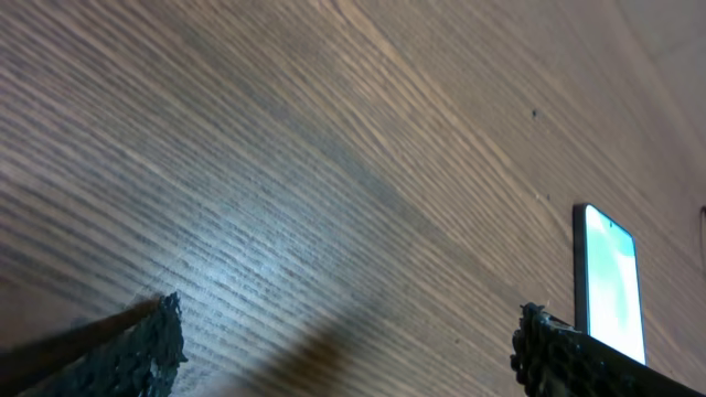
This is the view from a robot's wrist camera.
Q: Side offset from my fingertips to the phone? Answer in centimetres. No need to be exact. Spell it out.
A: Right: seventeen centimetres
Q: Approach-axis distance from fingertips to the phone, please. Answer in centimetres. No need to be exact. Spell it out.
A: Twelve centimetres
